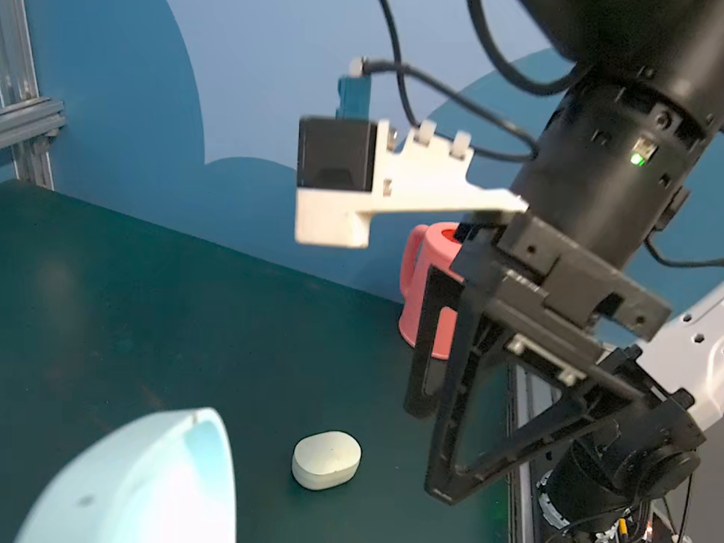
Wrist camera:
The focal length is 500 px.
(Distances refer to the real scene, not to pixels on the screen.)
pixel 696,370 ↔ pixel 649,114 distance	9.1 inches
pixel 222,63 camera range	24.1 inches
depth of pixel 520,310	6.9 inches
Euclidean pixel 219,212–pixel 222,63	6.6 inches
